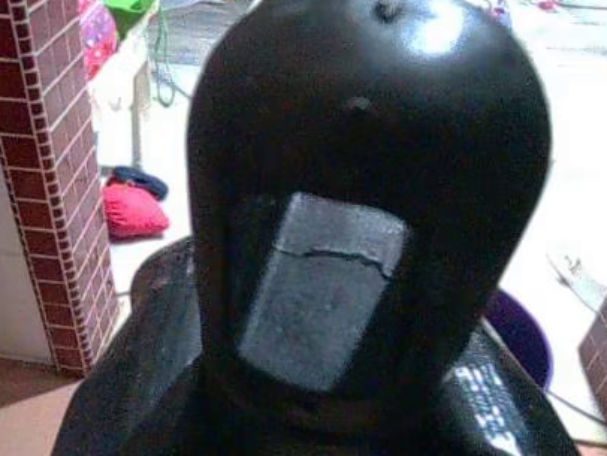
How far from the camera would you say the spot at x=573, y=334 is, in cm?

118.6 centimeters

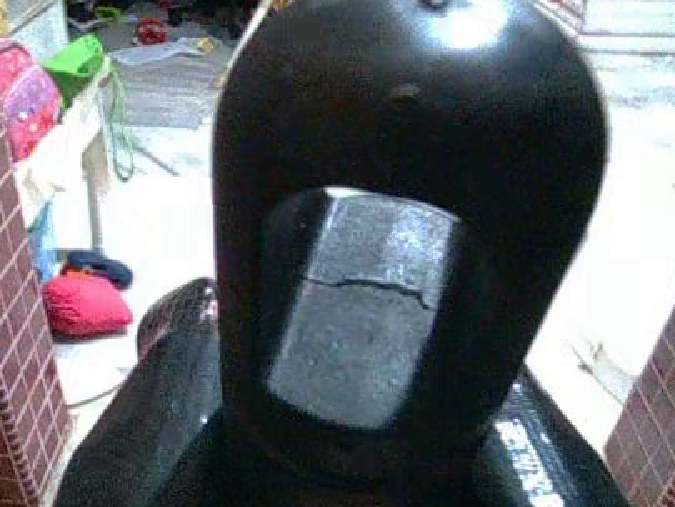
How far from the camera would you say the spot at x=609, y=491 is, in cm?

6.5 centimeters

